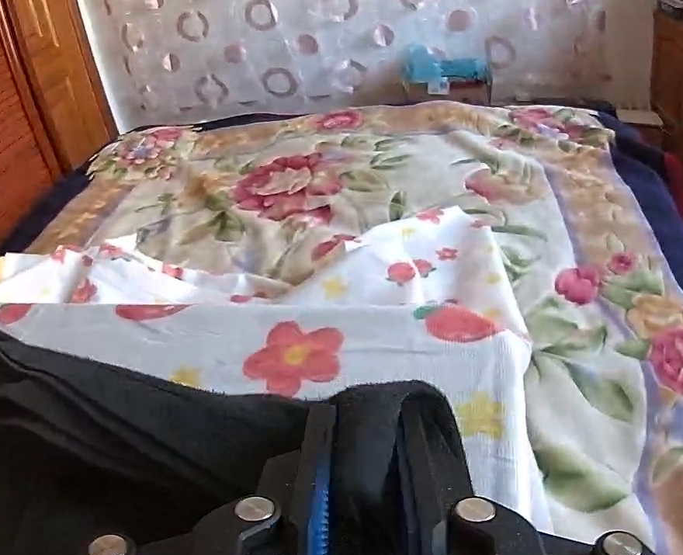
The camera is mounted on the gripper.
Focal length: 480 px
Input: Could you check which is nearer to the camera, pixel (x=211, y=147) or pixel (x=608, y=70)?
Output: Pixel (x=211, y=147)
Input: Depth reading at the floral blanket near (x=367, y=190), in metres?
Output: Approx. 0.9 metres
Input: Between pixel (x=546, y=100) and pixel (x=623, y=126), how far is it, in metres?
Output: Approx. 0.6 metres
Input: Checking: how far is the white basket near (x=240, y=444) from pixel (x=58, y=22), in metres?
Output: No white basket in view, so I can't say.
